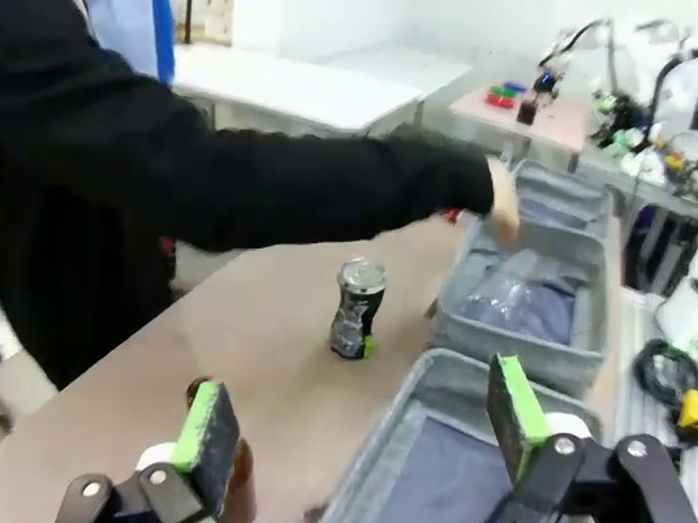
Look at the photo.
The z-distance from the camera to the Pepsi can at (x=356, y=307) is 52.2 centimeters.
The surface at (x=524, y=70) is farther from the camera than the surface at (x=310, y=316) by 261.8 centimeters.
In this image, the depth of the surface at (x=580, y=337) is roughly 61.6 centimeters.
The surface at (x=466, y=403) sits 50.7 centimeters from the camera.
